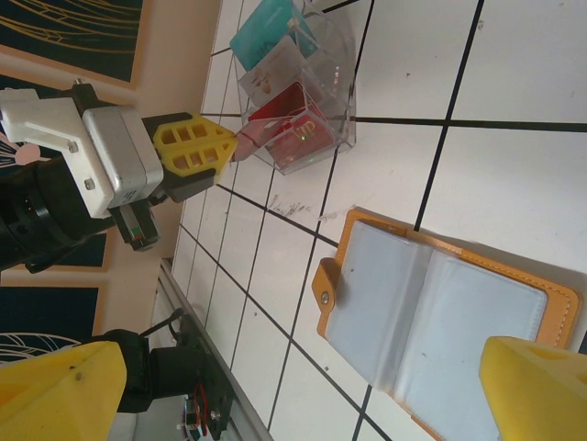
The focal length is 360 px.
the point at (489, 232) depth - 0.189 meters
Euclidean the point at (489, 232)–the point at (548, 278) - 0.035 meters
the point at (559, 322) observed depth - 0.153 meters
viewer distance to the point at (548, 278) - 0.163 meters
greater camera distance (the point at (145, 325), the point at (505, 18)) - the point at (145, 325)
the point at (119, 274) depth value - 0.716 meters
depth of the point at (82, 99) - 0.170 meters
